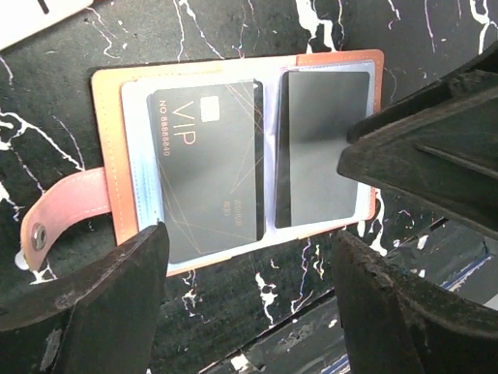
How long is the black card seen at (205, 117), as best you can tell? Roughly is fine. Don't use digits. Eight centimetres
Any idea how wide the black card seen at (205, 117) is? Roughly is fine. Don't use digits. Five centimetres
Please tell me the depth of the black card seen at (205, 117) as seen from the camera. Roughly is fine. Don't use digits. Nineteen centimetres
